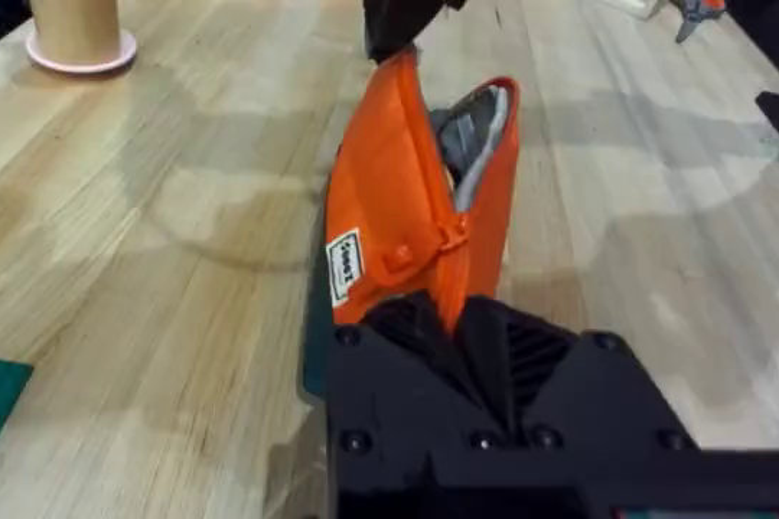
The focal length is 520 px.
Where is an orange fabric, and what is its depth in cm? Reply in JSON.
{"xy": [430, 250], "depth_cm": 19.4}
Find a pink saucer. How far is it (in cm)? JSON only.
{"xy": [129, 43], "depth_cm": 41.7}
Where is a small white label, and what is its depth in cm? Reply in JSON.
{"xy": [344, 250], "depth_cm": 22.5}
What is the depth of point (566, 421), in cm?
13.2
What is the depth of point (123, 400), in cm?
23.4
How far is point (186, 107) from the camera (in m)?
0.391
